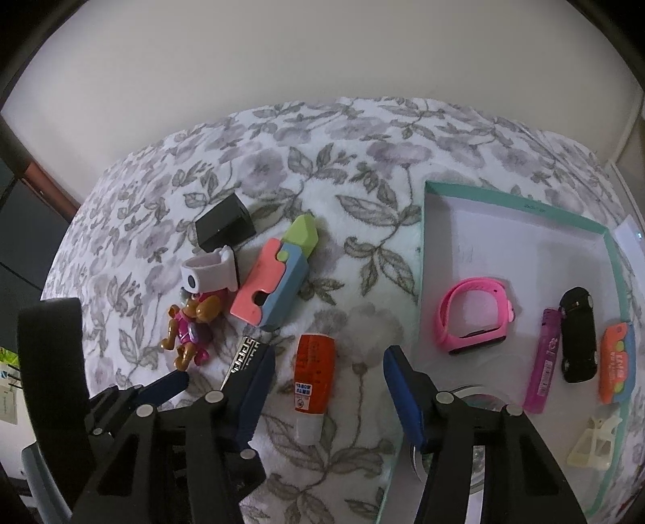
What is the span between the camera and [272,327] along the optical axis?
0.586ft

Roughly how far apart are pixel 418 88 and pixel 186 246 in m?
0.401

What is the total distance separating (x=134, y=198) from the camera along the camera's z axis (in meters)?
0.330

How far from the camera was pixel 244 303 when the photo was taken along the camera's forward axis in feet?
0.580

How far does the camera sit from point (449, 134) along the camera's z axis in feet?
0.790

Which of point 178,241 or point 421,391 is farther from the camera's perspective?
point 178,241

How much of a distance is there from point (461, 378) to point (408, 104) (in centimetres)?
35.7

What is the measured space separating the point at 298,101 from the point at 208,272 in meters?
0.344

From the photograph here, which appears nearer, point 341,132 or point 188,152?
point 341,132

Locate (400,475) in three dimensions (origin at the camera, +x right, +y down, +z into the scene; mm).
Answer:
(49, 127, 124)

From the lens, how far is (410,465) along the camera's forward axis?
0.412ft

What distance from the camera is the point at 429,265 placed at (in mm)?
179

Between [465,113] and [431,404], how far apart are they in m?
0.381

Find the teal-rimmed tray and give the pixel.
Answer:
(423, 250)

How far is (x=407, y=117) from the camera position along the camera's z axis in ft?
0.869

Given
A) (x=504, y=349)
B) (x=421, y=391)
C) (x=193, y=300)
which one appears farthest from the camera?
(x=193, y=300)

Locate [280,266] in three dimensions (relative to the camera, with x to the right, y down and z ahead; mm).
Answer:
(-35, -13, 185)

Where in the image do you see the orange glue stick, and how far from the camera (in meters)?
(312, 375), 0.148 meters

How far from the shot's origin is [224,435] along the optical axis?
62 millimetres

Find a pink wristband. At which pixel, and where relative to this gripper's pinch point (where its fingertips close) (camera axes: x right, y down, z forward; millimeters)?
[471, 315], offset (105, -14, 29)
